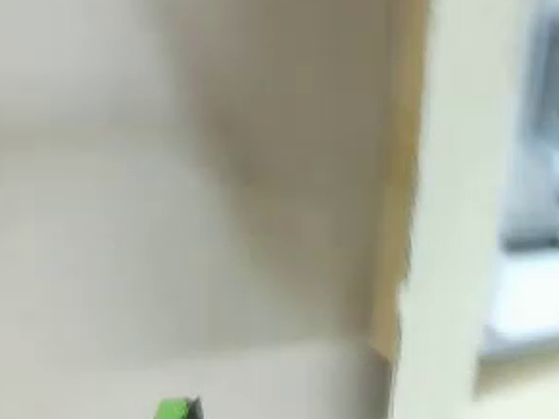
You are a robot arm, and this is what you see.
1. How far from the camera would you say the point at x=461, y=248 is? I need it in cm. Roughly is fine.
32
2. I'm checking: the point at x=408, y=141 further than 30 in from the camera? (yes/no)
No
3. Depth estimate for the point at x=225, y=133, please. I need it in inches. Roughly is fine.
14
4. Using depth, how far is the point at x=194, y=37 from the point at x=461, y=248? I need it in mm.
169
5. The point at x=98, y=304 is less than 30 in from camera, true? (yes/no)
Yes
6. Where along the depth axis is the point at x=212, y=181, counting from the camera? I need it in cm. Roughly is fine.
37
